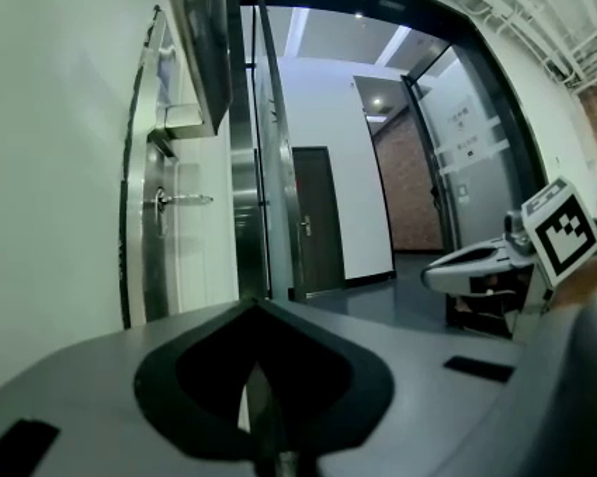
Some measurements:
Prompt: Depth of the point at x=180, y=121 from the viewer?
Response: 0.128 m

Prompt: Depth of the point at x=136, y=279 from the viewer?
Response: 0.108 m

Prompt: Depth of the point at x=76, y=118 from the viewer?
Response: 0.052 m

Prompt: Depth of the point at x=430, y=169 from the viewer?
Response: 1.671 m

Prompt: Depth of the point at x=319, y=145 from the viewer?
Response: 3.330 m

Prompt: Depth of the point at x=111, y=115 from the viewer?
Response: 0.078 m

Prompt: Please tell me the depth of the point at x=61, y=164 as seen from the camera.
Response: 0.049 m

